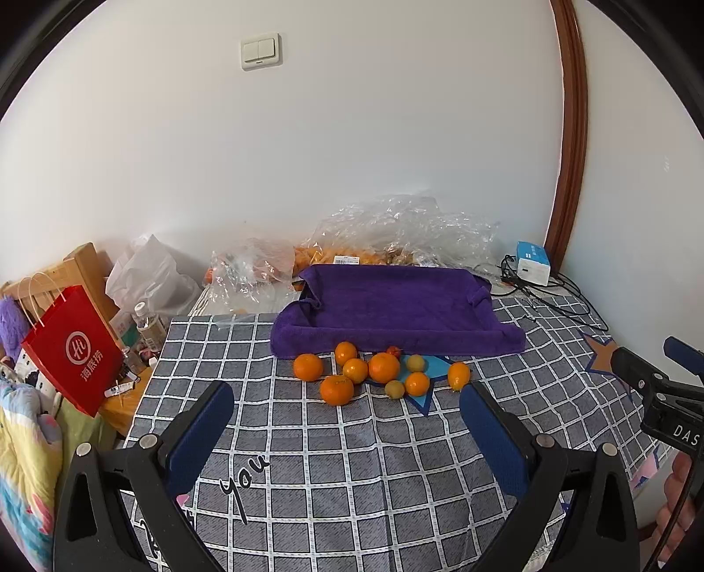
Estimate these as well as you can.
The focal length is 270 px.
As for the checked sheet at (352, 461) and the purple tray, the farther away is the purple tray.
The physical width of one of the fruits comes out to 4.1 cm.
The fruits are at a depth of 33.4 cm.
